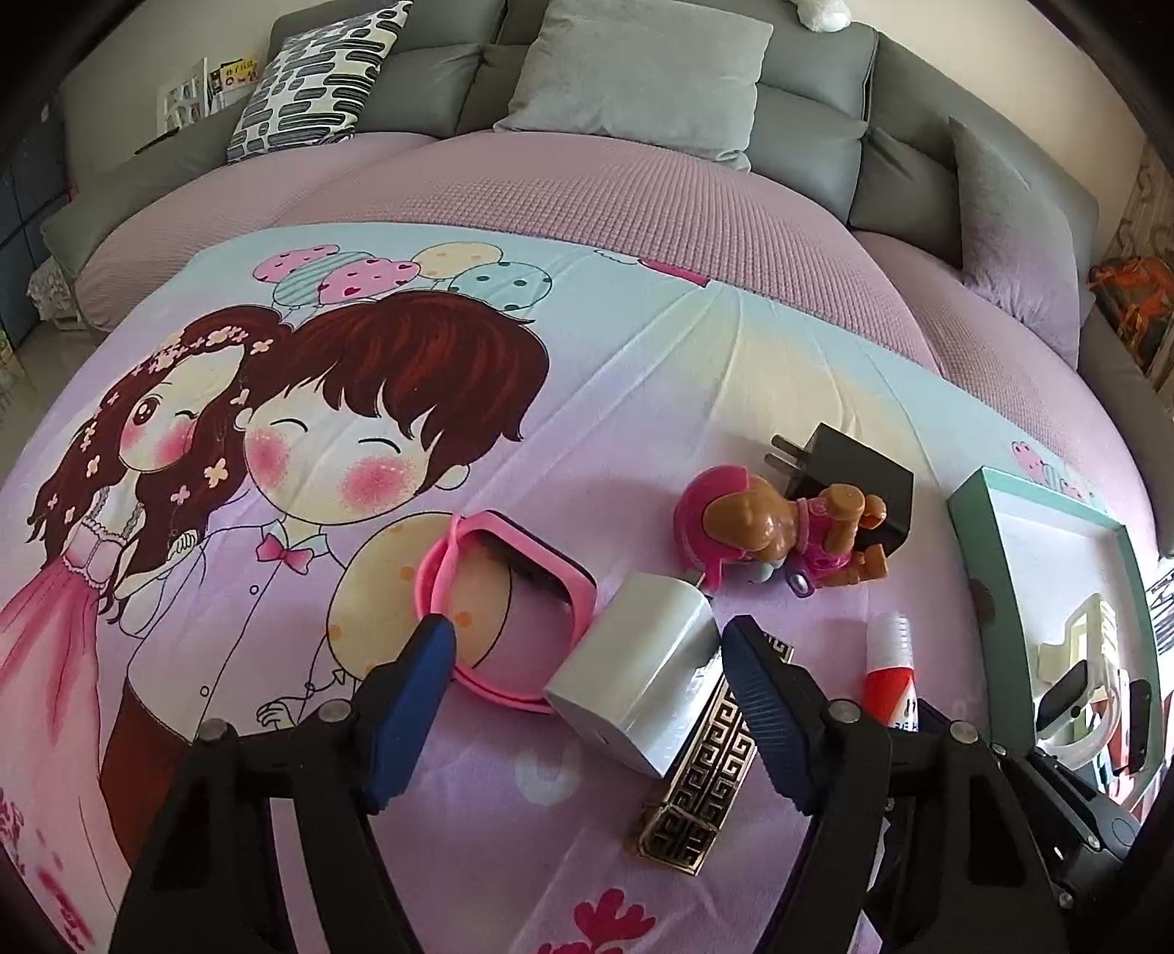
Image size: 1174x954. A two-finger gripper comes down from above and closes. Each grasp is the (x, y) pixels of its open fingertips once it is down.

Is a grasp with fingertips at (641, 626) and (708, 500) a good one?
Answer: No

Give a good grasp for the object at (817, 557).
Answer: [[751, 630], [786, 476]]

